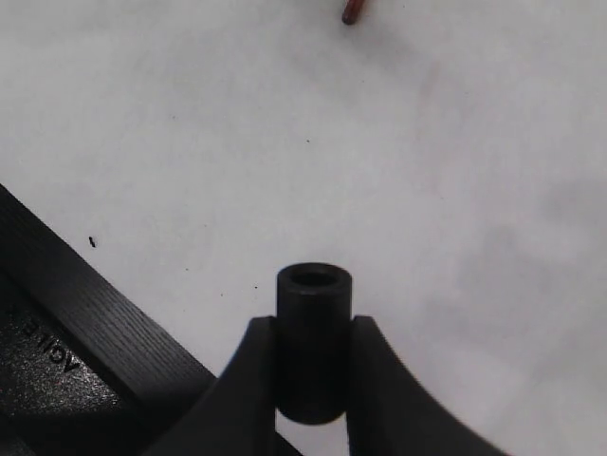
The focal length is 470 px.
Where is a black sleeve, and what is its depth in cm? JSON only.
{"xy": [313, 332], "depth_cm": 10.2}
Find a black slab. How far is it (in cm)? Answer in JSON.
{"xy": [86, 332], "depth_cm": 31.9}
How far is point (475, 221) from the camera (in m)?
0.310
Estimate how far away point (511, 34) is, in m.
0.322
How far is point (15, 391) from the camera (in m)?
0.314
